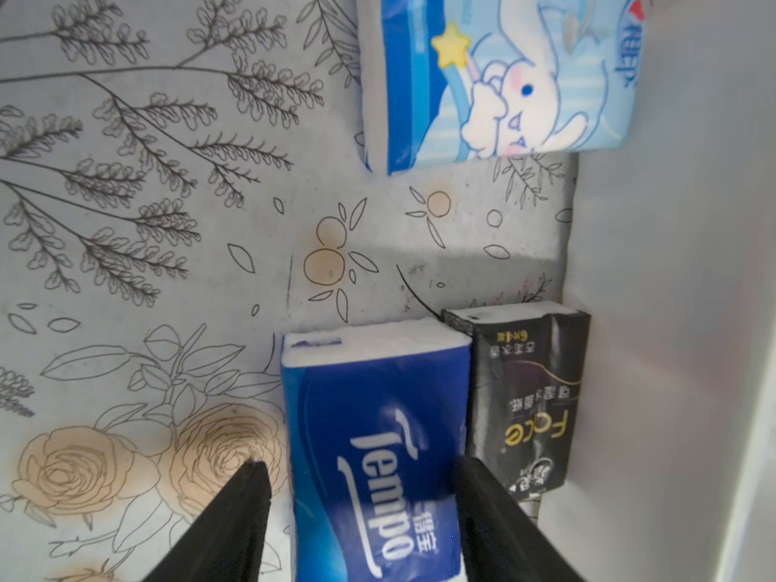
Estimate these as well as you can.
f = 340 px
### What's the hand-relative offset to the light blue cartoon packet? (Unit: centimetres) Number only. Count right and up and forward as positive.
[3.4, 9.5, 2.9]

